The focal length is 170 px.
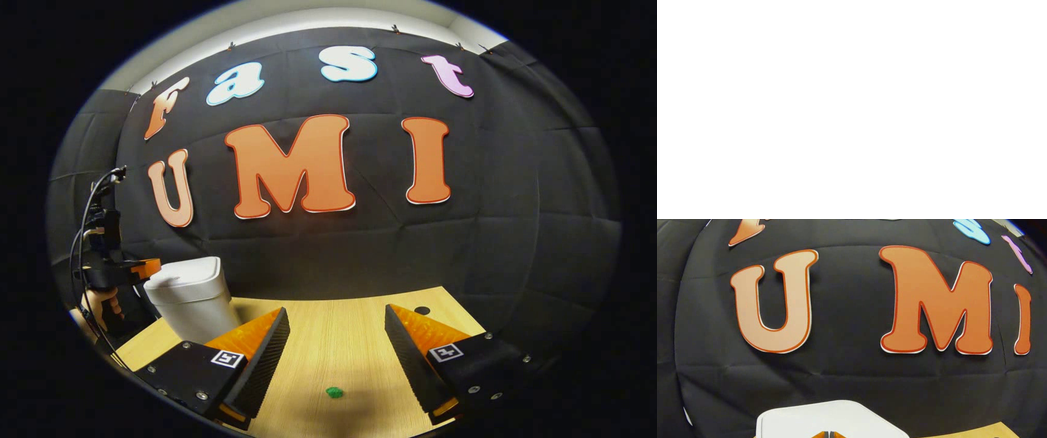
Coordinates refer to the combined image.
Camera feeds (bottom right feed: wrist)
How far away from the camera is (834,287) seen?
1.330ft

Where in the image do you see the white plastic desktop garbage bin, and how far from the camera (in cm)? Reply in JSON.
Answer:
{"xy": [834, 425], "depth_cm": 21.7}

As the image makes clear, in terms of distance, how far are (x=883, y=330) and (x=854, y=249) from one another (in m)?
0.259

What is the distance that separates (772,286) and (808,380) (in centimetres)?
33.2

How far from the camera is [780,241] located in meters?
0.425

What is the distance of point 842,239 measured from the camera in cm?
40.3

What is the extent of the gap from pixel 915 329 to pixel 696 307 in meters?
0.751

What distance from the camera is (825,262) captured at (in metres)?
0.405

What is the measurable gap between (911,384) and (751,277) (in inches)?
23.85

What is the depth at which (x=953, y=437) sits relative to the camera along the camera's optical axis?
42.1cm

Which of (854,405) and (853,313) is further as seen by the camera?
(853,313)

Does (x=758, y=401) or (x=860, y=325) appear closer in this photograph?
(x=860, y=325)

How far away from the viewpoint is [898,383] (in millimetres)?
415

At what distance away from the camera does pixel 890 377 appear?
0.414m

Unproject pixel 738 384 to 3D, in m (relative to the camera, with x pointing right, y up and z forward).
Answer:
(-0.399, -0.211, 0.443)

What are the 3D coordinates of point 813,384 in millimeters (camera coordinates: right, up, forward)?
(-109, -186, 436)

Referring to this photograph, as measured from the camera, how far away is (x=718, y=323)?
44.1 cm

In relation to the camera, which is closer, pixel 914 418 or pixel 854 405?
pixel 854 405
